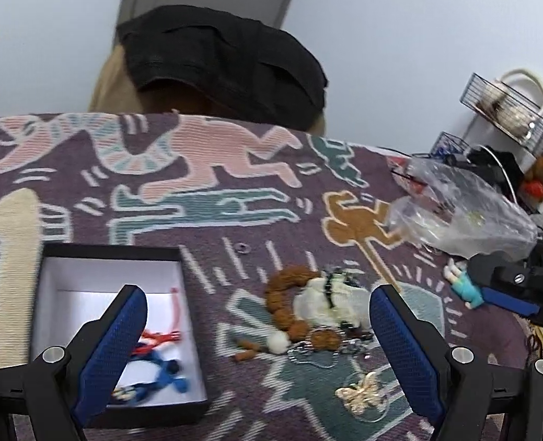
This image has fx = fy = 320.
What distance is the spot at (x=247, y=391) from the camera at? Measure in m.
Maybe 0.219 m.

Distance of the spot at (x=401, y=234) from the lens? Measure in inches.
The camera is 17.8 in from the spot at (x=401, y=234).

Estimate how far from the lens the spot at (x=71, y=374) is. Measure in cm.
Around 6.5 cm.

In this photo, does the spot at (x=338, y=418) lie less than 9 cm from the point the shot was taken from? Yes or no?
No

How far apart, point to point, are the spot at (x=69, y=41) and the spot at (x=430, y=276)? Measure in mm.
About 1661 mm, straight-line.

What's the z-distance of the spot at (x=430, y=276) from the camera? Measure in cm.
It's roughly 40.8 cm from the lens.

